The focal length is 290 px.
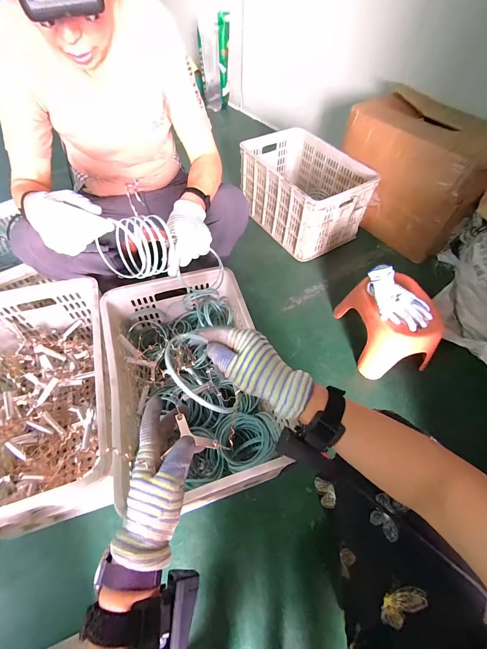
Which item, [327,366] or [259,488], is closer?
[259,488]

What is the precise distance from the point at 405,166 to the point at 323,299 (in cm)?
61.8

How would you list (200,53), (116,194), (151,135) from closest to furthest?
1. (151,135)
2. (116,194)
3. (200,53)

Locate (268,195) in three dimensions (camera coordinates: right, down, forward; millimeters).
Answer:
(111, -576, 1274)

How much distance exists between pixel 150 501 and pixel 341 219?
1.21 metres

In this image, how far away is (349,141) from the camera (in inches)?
48.78

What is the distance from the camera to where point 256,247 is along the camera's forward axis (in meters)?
1.32

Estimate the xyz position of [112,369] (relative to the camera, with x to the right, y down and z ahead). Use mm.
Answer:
(-292, 99, 634)

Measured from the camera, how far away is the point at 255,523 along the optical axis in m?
0.70

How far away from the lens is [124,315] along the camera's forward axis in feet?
2.75

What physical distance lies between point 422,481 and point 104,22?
2.857 ft

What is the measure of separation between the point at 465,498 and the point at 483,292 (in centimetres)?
85.7

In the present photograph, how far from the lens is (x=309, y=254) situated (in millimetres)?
1252

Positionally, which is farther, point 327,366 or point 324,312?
point 324,312

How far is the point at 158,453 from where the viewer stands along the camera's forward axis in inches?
12.89

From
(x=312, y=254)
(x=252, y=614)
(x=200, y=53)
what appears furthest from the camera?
(x=200, y=53)

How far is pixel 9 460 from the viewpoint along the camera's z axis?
65.0 cm

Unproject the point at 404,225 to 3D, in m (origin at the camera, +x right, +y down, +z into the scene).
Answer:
(0.661, -0.408, 1.172)

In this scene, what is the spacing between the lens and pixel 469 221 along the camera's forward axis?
1.09 m

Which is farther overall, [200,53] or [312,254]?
[200,53]

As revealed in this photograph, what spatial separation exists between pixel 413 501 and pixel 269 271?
102.7 cm

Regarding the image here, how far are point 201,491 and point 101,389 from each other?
0.29m

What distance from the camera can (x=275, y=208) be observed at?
4.183 feet
